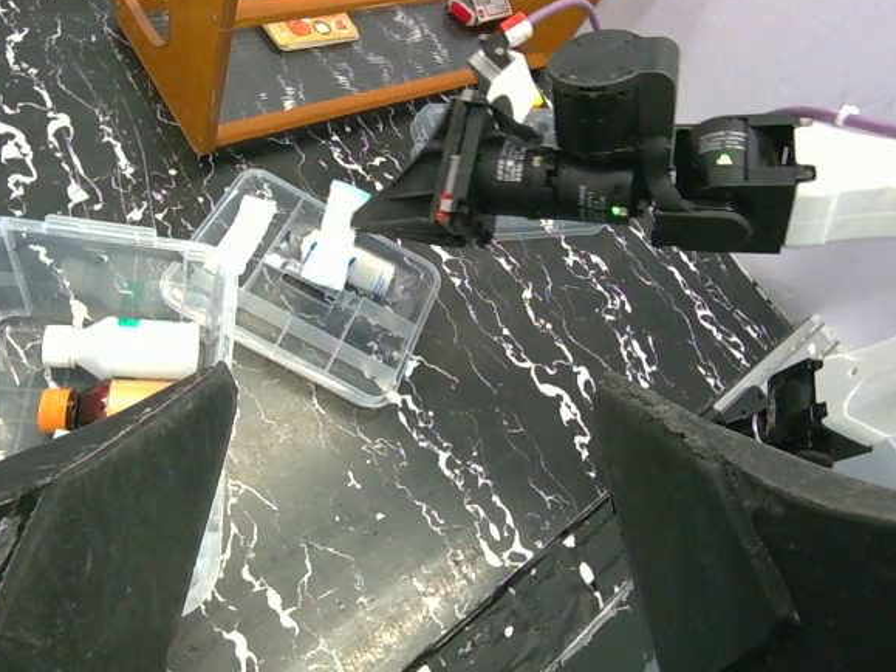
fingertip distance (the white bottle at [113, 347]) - 33.1 cm
